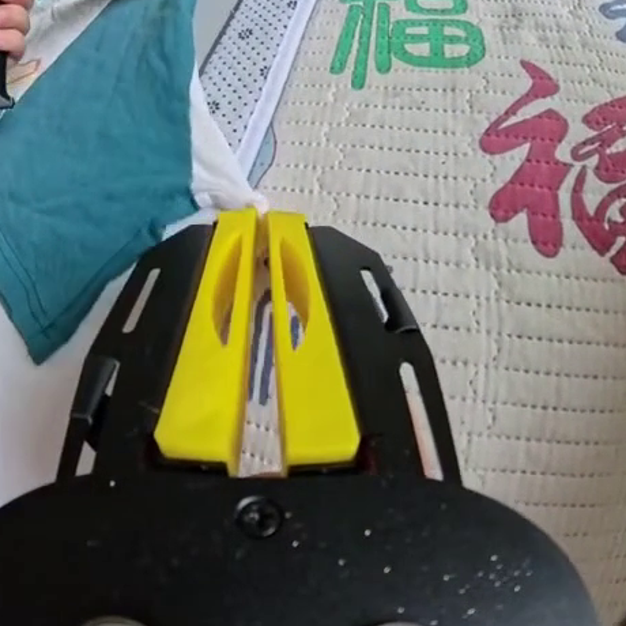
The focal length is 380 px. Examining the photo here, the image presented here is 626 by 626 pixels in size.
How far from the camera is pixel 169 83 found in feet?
0.61

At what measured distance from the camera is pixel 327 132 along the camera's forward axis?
188mm

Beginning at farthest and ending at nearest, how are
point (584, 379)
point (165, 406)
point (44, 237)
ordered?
point (44, 237) → point (584, 379) → point (165, 406)

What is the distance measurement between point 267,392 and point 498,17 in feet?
0.84

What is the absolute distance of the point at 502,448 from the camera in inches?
5.83

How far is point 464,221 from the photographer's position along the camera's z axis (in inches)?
6.54

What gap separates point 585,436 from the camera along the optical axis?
0.465 feet

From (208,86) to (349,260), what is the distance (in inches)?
6.86

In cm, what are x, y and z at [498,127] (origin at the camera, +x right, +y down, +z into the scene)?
(9.8, -8.9, 17.0)

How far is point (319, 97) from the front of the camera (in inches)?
7.57

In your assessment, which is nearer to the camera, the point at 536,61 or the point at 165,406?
the point at 165,406

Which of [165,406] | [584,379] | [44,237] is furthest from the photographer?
[44,237]

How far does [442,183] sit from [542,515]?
0.513ft

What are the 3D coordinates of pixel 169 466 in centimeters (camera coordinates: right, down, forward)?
(-2.4, 2.8, 6.4)

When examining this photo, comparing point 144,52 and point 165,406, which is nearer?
point 165,406

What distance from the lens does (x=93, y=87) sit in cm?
20.8

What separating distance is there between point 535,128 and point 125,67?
0.850 ft

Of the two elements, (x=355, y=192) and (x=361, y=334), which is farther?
(x=355, y=192)

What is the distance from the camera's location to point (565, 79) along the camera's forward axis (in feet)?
0.54

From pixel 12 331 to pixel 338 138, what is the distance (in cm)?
21.7

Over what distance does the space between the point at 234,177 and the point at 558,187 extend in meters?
0.16

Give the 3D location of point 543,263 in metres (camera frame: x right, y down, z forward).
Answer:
(0.104, -0.018, 0.156)

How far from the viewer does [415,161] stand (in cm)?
17.5
